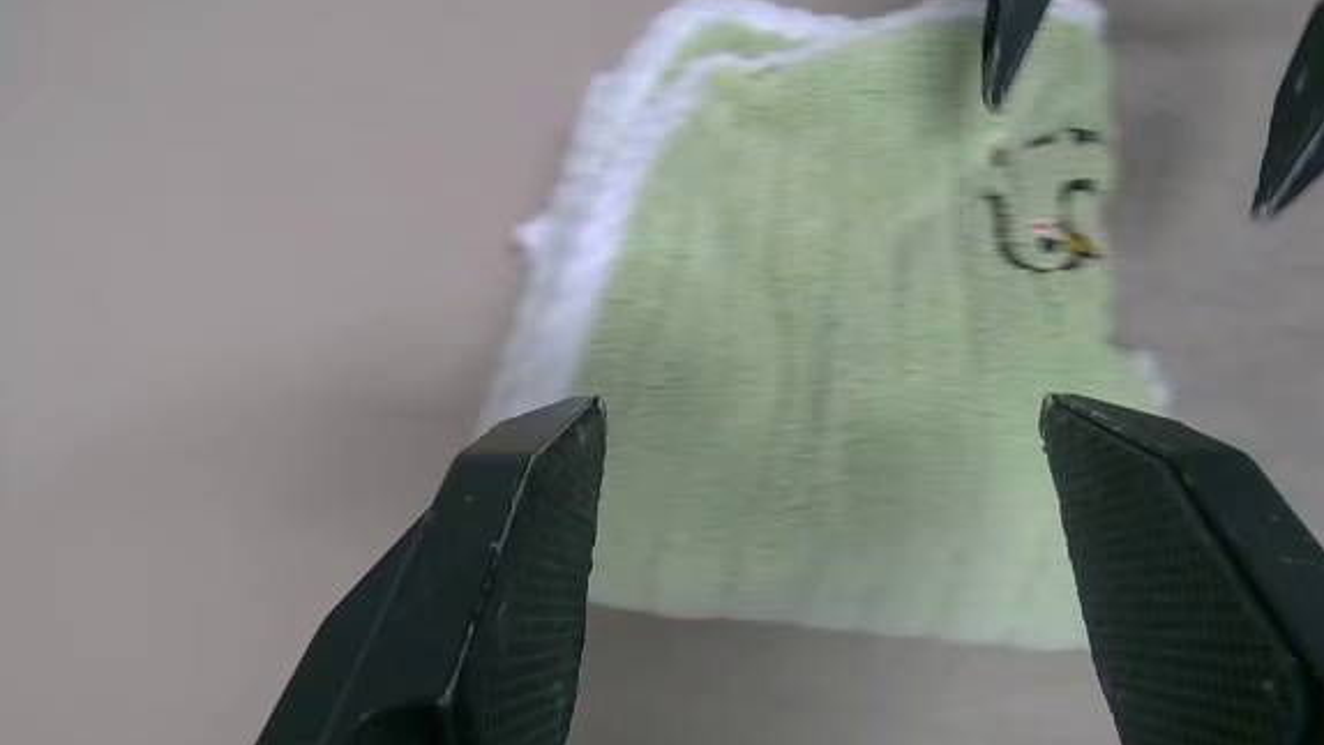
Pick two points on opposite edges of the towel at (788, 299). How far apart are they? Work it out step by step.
Actual size ≈ 12.9 cm
Edges: (528, 278), (1110, 325)
Size in pixels = √((1110 - 528)² + (325 - 278)²) = 584 px
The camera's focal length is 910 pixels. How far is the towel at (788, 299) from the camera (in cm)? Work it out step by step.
Distance from the camera = focal length × actual size / size in pixels = 910 × 12.9 / 584 = 20.1 cm
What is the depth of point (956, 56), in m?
0.224
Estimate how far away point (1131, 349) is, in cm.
18.8
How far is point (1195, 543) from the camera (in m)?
0.071
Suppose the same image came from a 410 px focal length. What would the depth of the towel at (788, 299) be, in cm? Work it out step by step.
Distance from the camera = focal length × actual size / size in pixels = 410 × 12.9 / 584 = 9.1 cm
